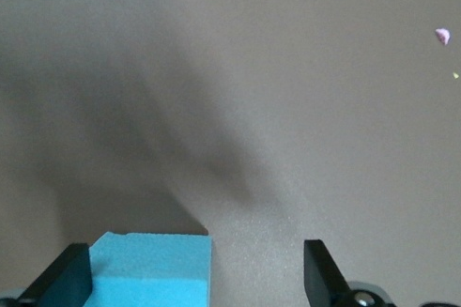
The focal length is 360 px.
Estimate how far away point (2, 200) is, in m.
0.190
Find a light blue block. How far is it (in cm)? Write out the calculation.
Position in the image: (149, 276)
Endpoints: (93, 285), (209, 287)
Span in the image = √((209 - 93)² + (287 - 285)²) = 116 px
Actual span ≈ 4.6 cm
Depth = focal length × actual span / span in the image = 360 × 4.6 / 116 = 14.3 cm
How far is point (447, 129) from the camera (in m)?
0.218
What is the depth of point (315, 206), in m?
0.208
